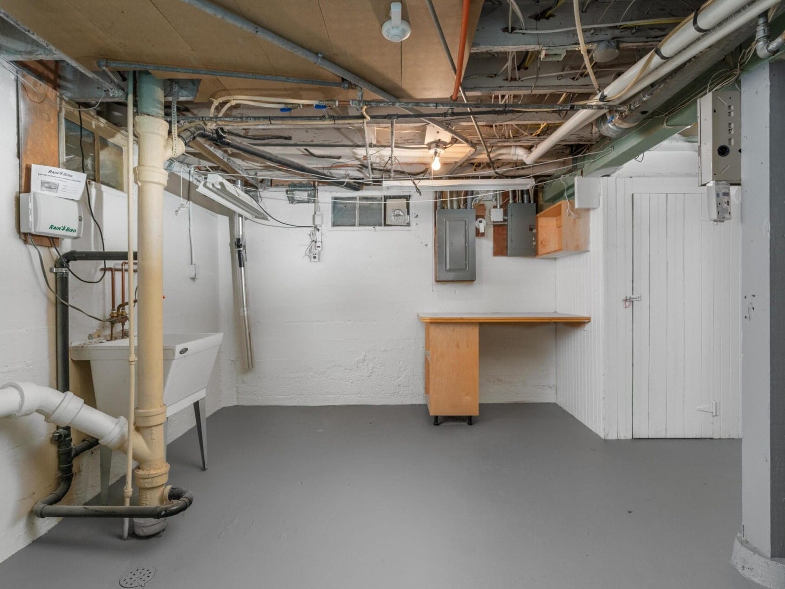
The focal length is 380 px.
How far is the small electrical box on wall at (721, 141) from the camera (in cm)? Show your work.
Endpoints: (731, 85), (731, 185)
Physical span ≈ 39.4 cm
Span in the image = 185 - 85 = 100 px
Distance = focal length × physical span / span in the image = 380 × 39.4 / 100 = 149.7 cm
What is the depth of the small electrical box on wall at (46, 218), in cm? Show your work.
Endpoints: (19, 212), (81, 218)
Physical span ≈ 27.3 cm
Span in the image = √((81 - 19)² + (218 - 212)²) = 62 px
Distance = focal length × physical span / span in the image = 380 × 27.3 / 62 = 167.3 cm
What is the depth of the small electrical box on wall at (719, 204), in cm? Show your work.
Endpoints: (718, 181), (719, 222)
Physical span ≈ 16.0 cm
Span in the image = √((719 - 718)² + (222 - 181)²) = 41 px
Distance = focal length × physical span / span in the image = 380 × 16.0 / 41 = 148.3 cm
